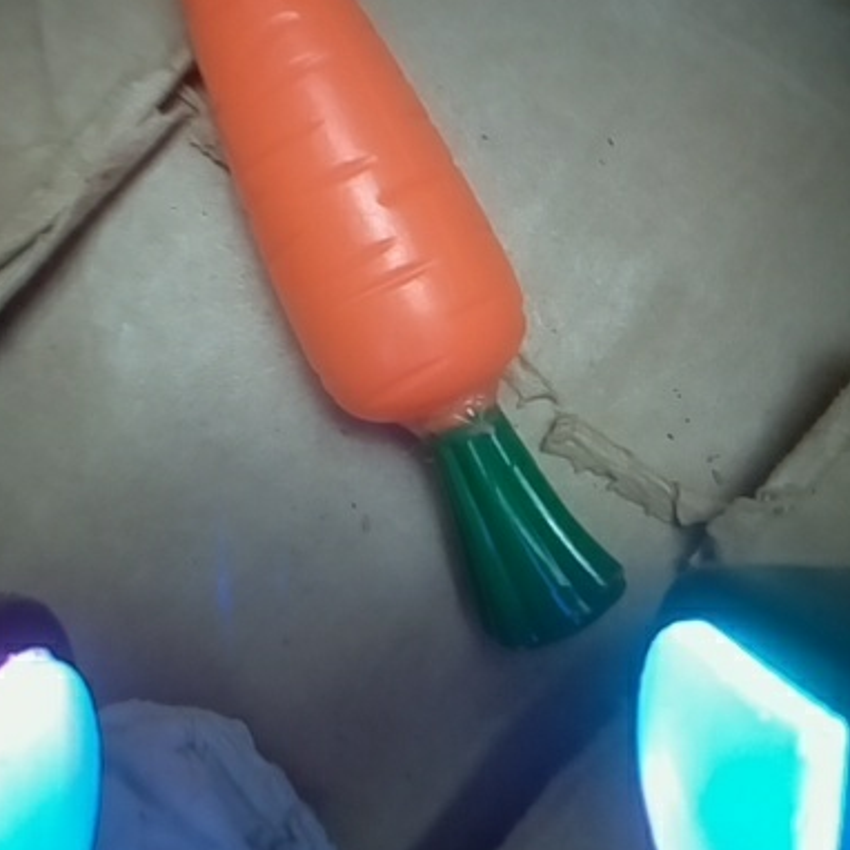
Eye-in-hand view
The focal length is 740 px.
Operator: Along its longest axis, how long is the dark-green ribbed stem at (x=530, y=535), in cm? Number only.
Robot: 3.0
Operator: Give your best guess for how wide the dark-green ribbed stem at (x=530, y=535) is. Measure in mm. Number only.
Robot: 16
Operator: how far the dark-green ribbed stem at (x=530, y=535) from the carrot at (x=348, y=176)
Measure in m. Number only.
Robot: 0.050
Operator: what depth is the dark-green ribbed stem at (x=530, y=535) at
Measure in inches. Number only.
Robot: 3.6
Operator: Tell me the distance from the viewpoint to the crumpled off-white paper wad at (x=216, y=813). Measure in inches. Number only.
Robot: 3.4
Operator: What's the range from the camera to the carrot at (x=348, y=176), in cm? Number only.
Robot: 9.1
